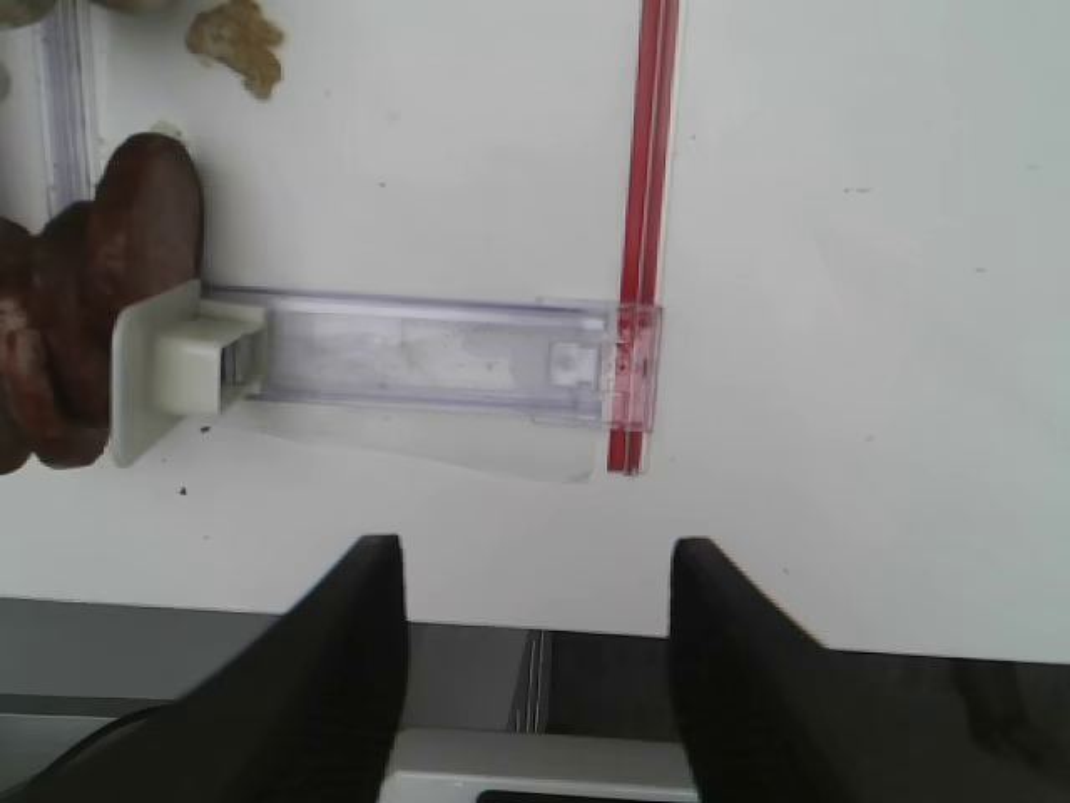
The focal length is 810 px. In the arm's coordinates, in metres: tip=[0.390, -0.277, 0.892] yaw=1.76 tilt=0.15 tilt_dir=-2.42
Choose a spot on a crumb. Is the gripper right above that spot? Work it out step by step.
Crumb: at (231, 34)
Spot straight below the gripper: (567, 377)
Error right in the image: about -0.093 m
Error up in the image: about 0.094 m
Image right, in the arm's axes = (cos(yaw), sin(yaw)) = (cos(1.76), sin(1.76)) = (-0.188, 0.982)
Image up, in the arm's axes = (-sin(yaw), cos(yaw)) = (-0.982, -0.188)
Move = error right * image right + error up * image up = -0.093 * (-0.188, 0.982) + 0.094 * (-0.982, -0.188) = (-0.075, -0.109) m
Goal = tip + move = (0.390, -0.277) + (-0.075, -0.109) = (0.315, -0.386) m
Distance to move = sqrt((-0.075)^2 + (-0.109)^2) = 0.132 m
Lined up (within 0.02 m)? 0.132 >= 0.02, so no
